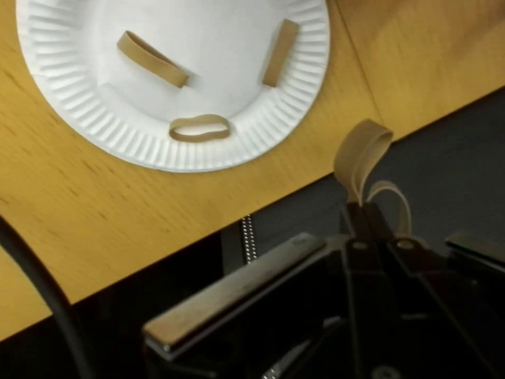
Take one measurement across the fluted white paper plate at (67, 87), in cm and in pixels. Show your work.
Real size ~ 22.2 cm
Edges: (38, 86), (321, 86)
Size in the image = 321 - 38 = 283 px
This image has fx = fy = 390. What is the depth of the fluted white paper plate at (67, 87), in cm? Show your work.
Depth = focal length * real size / size in the image = 390 * 22.2 / 283 = 30.6 cm
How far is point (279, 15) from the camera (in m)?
0.302
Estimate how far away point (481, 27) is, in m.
0.341
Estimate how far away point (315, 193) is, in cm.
43.2
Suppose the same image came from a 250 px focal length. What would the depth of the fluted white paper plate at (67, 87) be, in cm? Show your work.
Depth = focal length * real size / size in the image = 250 * 22.2 / 283 = 19.6 cm
